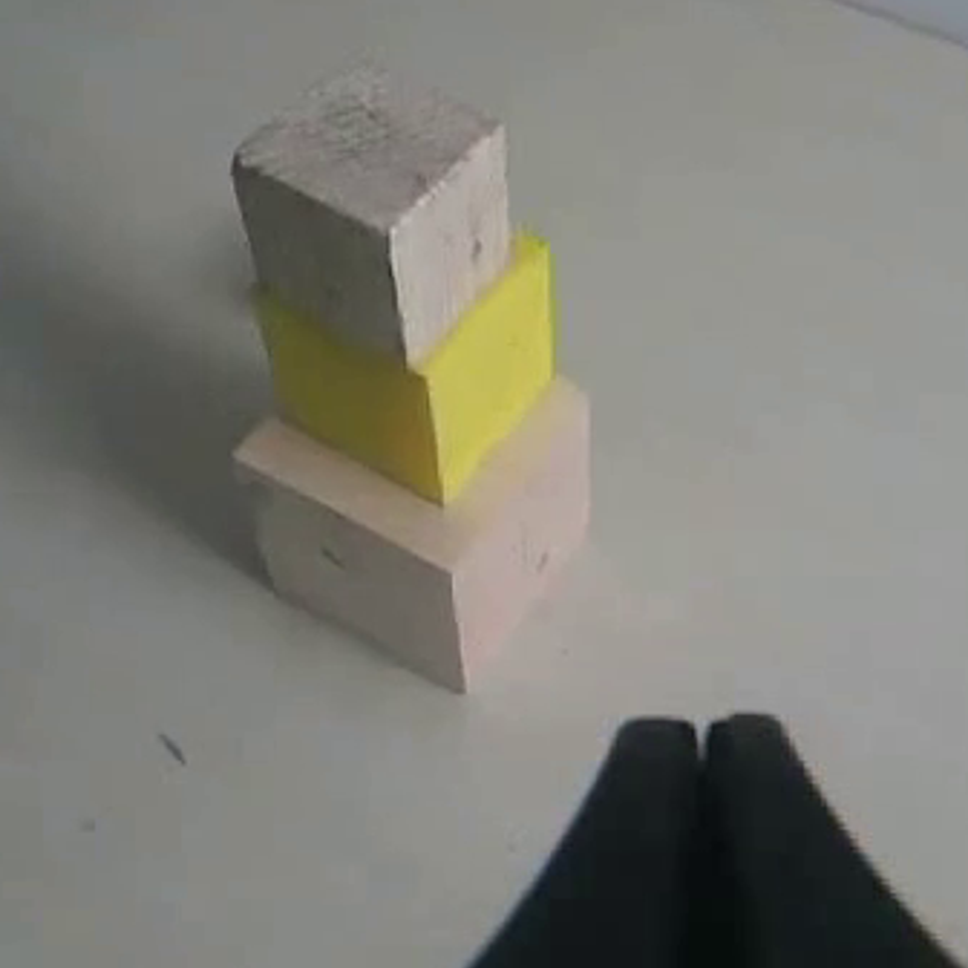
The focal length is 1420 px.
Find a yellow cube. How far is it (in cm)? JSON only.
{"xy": [422, 427], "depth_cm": 39.9}
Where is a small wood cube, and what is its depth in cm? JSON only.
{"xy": [373, 194], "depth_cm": 34.8}
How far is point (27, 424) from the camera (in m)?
0.55
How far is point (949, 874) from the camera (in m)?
0.45
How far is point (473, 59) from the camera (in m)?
0.70
